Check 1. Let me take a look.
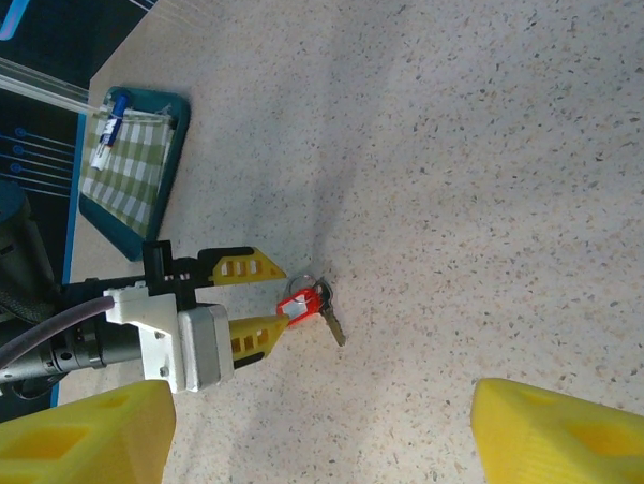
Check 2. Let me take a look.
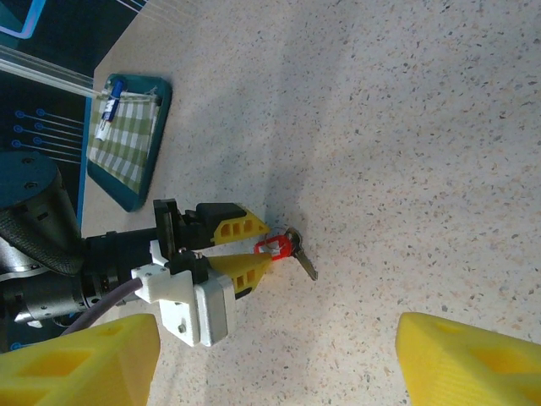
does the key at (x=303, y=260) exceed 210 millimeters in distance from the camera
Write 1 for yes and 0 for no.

1

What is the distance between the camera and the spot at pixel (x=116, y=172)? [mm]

Looks like 602 millimeters.

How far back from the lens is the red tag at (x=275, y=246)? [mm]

Roughly 307 millimeters.

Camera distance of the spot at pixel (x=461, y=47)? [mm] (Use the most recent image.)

Somewhere near 217 millimeters.

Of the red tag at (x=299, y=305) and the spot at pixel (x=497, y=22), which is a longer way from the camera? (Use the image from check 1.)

The red tag at (x=299, y=305), by depth.

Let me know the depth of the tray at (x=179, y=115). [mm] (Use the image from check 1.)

Roughly 505 millimeters.

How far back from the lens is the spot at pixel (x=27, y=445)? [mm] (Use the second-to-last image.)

Around 69 millimeters.

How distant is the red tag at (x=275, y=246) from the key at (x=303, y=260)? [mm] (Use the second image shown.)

About 31 millimeters.

